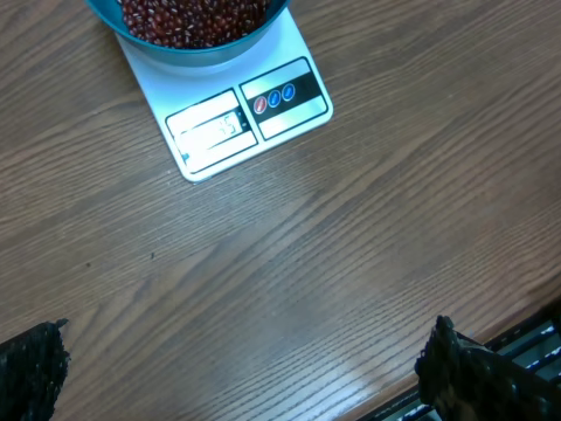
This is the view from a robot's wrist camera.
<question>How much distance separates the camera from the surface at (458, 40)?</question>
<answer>39.6 cm.</answer>
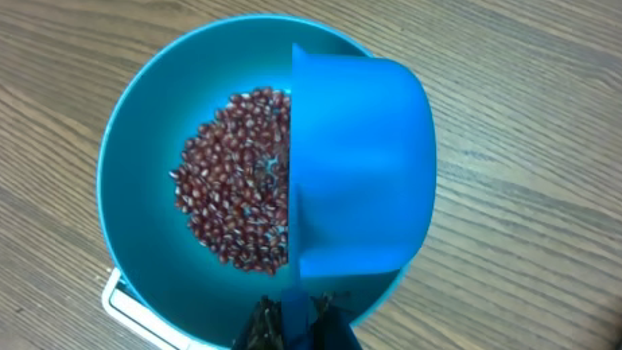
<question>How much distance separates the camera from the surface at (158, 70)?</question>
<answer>22.7 cm.</answer>
